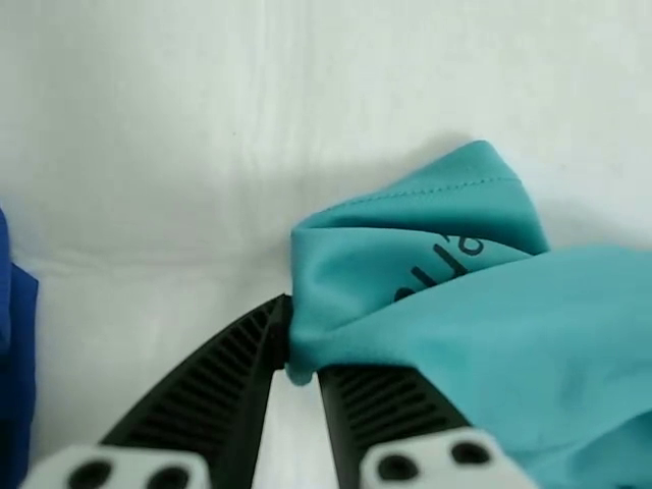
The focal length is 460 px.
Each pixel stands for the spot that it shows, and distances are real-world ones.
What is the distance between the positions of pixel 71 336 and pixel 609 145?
0.672 ft

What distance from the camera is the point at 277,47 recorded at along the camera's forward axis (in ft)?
0.53

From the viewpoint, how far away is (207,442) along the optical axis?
8.2cm

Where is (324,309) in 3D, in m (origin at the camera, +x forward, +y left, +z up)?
(0.121, 0.000, -0.017)

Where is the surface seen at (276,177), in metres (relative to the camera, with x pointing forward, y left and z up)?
(0.164, 0.018, 0.024)

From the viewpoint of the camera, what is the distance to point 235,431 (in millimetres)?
85

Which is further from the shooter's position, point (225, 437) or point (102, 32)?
point (102, 32)

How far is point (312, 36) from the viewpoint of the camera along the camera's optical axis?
15.9 centimetres

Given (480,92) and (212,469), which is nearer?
(212,469)

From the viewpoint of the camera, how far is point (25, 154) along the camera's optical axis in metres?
0.17

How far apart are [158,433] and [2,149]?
148mm

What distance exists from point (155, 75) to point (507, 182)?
0.13m

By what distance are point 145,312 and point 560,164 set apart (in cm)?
15.7

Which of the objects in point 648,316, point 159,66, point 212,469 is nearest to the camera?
point 212,469

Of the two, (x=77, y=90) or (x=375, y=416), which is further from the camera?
(x=77, y=90)

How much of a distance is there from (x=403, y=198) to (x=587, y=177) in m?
0.07

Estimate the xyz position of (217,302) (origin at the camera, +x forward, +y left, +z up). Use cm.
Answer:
(17.1, 4.0, -2.1)

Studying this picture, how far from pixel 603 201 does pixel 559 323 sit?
46 mm

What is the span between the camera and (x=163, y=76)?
6.51 inches

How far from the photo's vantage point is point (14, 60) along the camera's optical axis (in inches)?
6.72

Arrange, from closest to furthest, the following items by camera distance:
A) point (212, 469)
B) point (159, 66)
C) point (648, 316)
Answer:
point (212, 469) < point (648, 316) < point (159, 66)

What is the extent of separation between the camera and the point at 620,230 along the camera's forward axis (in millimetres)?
154

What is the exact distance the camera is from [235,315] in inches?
6.72
